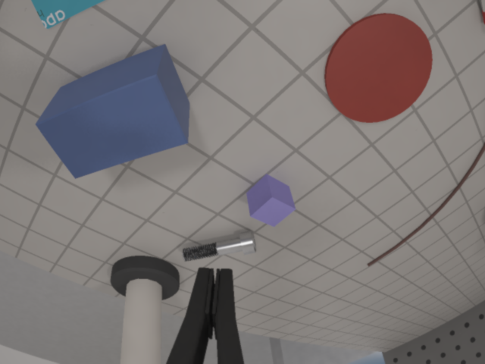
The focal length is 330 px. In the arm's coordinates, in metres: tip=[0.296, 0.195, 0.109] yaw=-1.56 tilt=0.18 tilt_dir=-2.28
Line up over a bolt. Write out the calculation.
Bolt: at (222, 247)
Where the gripper would land: (206, 83)
Gap right in the image ≈ 0.005 m
Gap up in the image ≈ -0.183 m
Image right, in the arm's axes = (cos(yaw), sin(yaw)) = (cos(-1.56), sin(-1.56)) = (0.011, -1.000)
Image up, in the arm's axes = (-sin(yaw), cos(yaw)) = (1.000, 0.011)
Move = gap right × image right + gap up × image up = 0.005 × (0.011, -1.000) + (-0.183) × (1.000, 0.011) = (-0.183, -0.007) m
Target = tip + move = (0.296, 0.195) + (-0.183, -0.007) = (0.113, 0.188) m
Length of the move = √((-0.183)² + (-0.007)²) = 0.183 m
Lined up to begin with (within 0.02 m)? 0.183 ≥ 0.02, so no
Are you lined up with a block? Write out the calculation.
Block: at (117, 114)
Where the gripper would land: (206, 83)
Gap right in the image ≈ -0.054 m
Gap up in the image ≈ 0.010 m, ignoring height (the point only appears below the landing spot because of the viewpoint)
Image right, in the arm's axes = (cos(yaw), sin(yaw)) = (cos(-1.56), sin(-1.56)) = (0.011, -1.000)
Image up, in the arm's axes = (-sin(yaw), cos(yaw)) = (1.000, 0.011)
Move = gap right × image right + gap up × image up = -0.054 × (0.011, -1.000) + 0.010 × (1.000, 0.011) = (0.009, 0.054) m
Target = tip + move = (0.296, 0.195) + (0.009, 0.054) = (0.305, 0.249) m
Length of the move = √(0.009² + 0.054²) = 0.055 m
Lined up (within 0.02 m)? 0.055 ≥ 0.02, so no
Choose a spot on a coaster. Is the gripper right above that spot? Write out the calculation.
Coaster: at (378, 67)
Where the gripper would land: (206, 83)
Gap right in the image ≈ 0.132 m
Gap up in the image ≈ 0.015 m
Image right, in the arm's axes = (cos(yaw), sin(yaw)) = (cos(-1.56), sin(-1.56)) = (0.011, -1.000)
Image up, in the arm's axes = (-sin(yaw), cos(yaw)) = (1.000, 0.011)
Move = gap right × image right + gap up × image up = 0.132 × (0.011, -1.000) + 0.015 × (1.000, 0.011) = (0.016, -0.132) m
Target = tip + move = (0.296, 0.195) + (0.016, -0.132) = (0.312, 0.063) m
Length of the move = √(0.016² + (-0.132)²) = 0.133 m
Lined up (within 0.02 m)? 0.133 ≥ 0.02, so no
